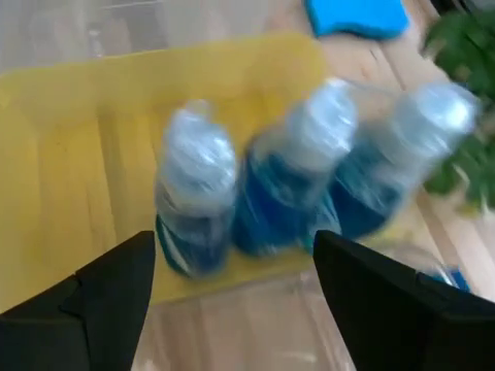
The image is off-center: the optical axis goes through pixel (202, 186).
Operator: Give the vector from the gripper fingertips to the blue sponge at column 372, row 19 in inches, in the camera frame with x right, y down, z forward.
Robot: 6.6, -7.9, 9.8
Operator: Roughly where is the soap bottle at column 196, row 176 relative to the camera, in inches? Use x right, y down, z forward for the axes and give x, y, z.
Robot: -0.2, -0.1, 4.7
